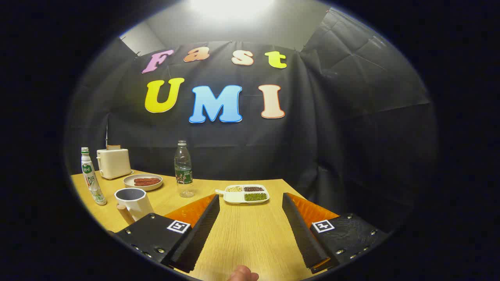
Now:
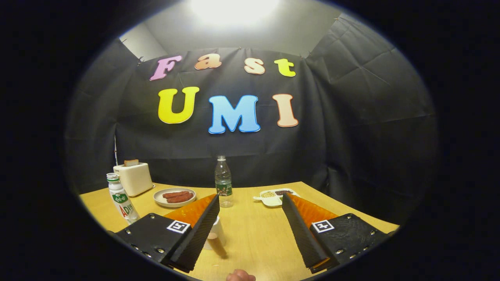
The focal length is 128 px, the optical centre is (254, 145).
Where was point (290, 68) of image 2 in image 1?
[282, 60]
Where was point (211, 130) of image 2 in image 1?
[191, 119]
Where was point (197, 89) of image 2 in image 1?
[182, 80]
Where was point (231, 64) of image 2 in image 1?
[219, 56]
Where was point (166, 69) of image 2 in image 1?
[157, 62]
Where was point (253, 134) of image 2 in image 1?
[234, 124]
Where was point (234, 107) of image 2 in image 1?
[216, 97]
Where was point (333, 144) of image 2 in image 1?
[323, 140]
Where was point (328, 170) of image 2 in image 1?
[318, 169]
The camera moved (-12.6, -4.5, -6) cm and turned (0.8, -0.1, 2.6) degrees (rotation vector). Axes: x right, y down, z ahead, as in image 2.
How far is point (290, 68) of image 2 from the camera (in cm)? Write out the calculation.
Same point in image 1: (282, 60)
Lens distortion: too large to triangulate
Estimated depth ≈ 94.8 cm
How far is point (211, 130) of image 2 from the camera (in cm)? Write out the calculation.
Same point in image 1: (191, 119)
Lens distortion: too large to triangulate
Estimated depth ≈ 79.1 cm
